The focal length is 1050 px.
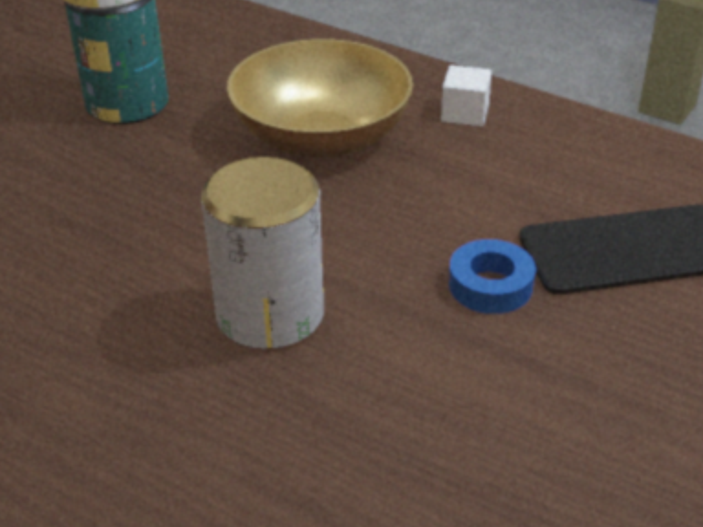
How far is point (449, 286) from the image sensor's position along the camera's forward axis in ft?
2.458

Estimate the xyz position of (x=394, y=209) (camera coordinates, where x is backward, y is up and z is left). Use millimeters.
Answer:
(-825, 43, -34)

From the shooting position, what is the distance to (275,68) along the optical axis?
0.933 metres

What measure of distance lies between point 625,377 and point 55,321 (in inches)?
15.26

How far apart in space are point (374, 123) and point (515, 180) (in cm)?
12.6

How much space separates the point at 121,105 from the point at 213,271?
0.290 meters

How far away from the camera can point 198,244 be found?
793 mm

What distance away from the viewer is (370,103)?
0.927 metres

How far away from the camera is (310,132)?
2.691ft

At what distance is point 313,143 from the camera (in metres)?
0.830

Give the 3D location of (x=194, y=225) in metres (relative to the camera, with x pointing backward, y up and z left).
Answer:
(-0.811, 0.029, 0.121)

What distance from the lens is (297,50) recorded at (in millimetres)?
937

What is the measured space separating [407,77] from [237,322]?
1.000 feet

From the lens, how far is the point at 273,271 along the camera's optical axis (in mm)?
657

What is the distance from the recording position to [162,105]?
3.064 feet

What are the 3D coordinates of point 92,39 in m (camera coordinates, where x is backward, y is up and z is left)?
(-0.871, 0.186, 0.214)
